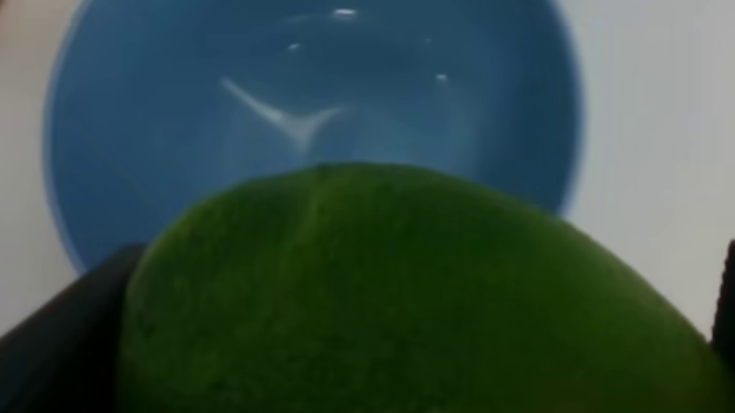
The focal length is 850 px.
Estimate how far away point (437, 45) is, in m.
0.382
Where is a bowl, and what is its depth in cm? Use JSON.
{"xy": [311, 15], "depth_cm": 39.5}
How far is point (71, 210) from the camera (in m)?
0.308
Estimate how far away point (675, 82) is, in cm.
39.4
